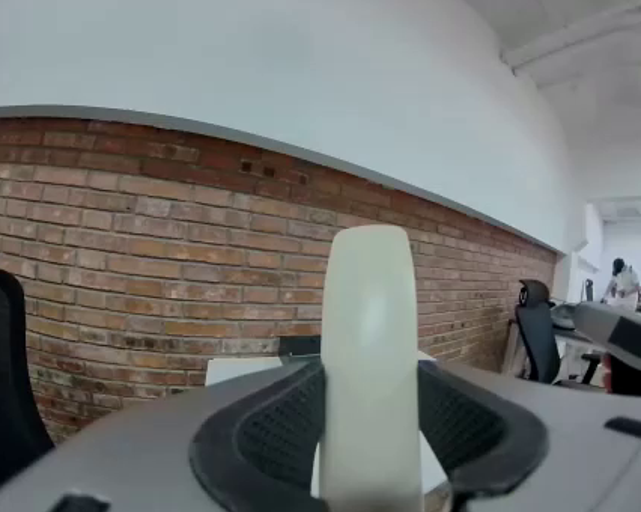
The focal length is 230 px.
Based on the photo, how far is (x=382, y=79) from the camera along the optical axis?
715 mm

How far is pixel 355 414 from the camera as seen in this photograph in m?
0.099

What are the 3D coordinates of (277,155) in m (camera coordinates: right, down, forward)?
(-0.157, -0.345, 0.764)

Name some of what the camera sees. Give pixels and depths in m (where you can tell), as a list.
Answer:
- brick wall [116,258]
- handset [370,384]: 0.102 m

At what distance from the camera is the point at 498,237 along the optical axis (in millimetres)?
1278

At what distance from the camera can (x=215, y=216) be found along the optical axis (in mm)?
714

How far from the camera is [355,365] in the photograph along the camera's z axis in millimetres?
106

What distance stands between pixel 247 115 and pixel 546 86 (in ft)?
9.886

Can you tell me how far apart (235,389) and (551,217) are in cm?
253.9

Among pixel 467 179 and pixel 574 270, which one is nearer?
pixel 467 179

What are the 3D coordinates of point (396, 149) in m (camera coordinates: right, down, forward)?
(0.269, -0.397, 0.757)

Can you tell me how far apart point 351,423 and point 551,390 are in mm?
90

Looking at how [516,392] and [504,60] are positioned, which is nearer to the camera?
[516,392]

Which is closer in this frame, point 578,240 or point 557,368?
point 557,368

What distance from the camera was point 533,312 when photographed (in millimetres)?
1000

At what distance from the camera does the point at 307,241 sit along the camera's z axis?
82.0cm

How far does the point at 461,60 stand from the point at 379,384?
1601 mm

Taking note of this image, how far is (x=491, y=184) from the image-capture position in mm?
1001
